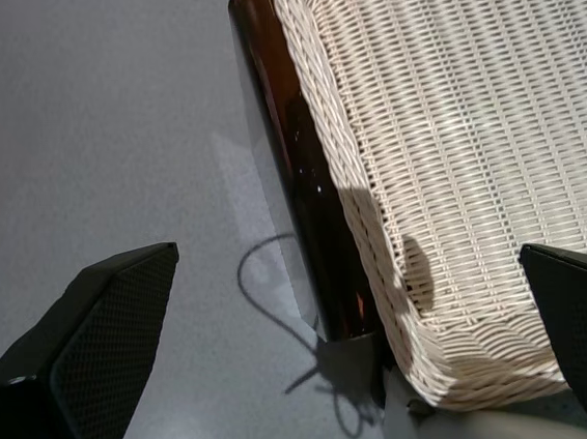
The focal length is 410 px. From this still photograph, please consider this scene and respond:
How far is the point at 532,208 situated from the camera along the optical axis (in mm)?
283

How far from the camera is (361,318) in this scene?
0.265m

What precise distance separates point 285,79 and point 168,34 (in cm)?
52.9

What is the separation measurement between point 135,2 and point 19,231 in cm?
46.1

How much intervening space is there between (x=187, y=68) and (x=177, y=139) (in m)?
0.126

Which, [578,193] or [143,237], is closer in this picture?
[578,193]

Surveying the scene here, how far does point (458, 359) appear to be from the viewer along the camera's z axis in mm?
239

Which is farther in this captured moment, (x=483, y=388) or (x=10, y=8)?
(x=10, y=8)

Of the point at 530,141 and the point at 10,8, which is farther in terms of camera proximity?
the point at 10,8

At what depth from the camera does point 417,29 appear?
0.302 meters

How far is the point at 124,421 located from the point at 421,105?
278 millimetres

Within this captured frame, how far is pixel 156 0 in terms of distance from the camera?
73.2 centimetres

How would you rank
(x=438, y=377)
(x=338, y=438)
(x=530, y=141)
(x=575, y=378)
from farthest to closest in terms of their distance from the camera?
(x=338, y=438)
(x=530, y=141)
(x=438, y=377)
(x=575, y=378)

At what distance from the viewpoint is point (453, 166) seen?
11.33 inches

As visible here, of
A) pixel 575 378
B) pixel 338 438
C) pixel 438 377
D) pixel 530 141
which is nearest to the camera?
pixel 575 378

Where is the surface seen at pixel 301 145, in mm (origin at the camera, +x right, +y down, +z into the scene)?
(6, -53, 288)

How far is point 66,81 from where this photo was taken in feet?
2.438

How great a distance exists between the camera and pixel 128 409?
83mm

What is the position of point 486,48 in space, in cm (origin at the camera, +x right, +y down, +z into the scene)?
(14.6, -13.0, 30.0)

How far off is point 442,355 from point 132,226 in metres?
0.583

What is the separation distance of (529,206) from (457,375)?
0.136m

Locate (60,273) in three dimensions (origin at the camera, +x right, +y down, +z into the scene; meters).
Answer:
(-0.398, 0.093, 0.701)

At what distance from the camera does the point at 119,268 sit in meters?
0.086
